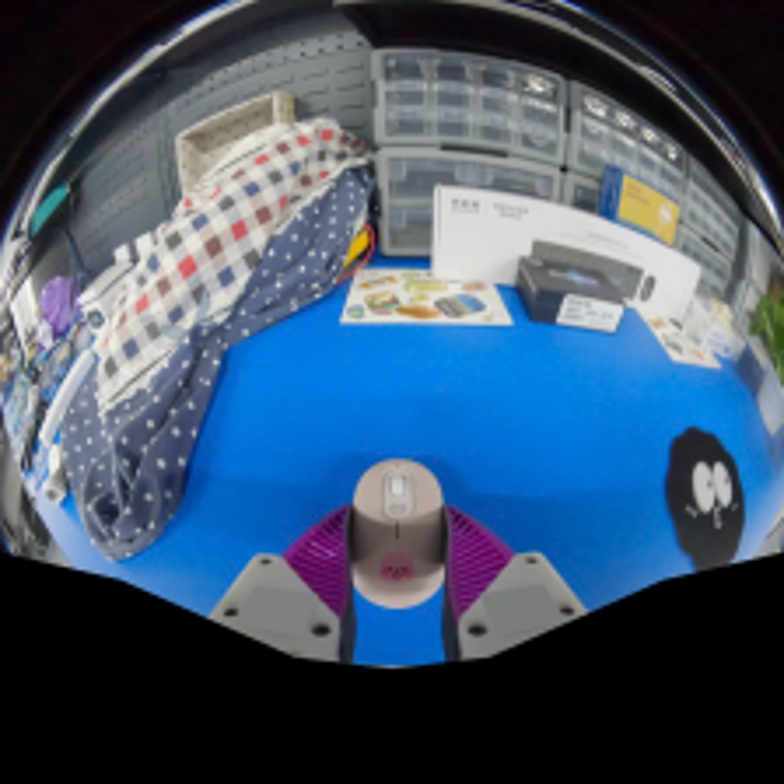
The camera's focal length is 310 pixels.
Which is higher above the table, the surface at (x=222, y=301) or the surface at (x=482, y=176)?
The surface at (x=482, y=176).
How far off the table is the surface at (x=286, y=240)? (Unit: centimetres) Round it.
About 10 centimeters.
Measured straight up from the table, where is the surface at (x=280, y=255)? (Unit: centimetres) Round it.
About 8 centimeters.
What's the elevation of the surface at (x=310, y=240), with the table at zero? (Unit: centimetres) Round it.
About 9 centimeters.
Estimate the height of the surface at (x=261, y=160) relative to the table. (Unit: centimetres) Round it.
About 21 centimeters.
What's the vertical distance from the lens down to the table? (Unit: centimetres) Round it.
About 21 centimeters.
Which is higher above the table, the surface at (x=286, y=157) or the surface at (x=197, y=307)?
The surface at (x=286, y=157).
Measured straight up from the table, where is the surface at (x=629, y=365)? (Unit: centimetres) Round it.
About 0 centimeters.
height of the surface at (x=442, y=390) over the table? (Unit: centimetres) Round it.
About 0 centimeters.
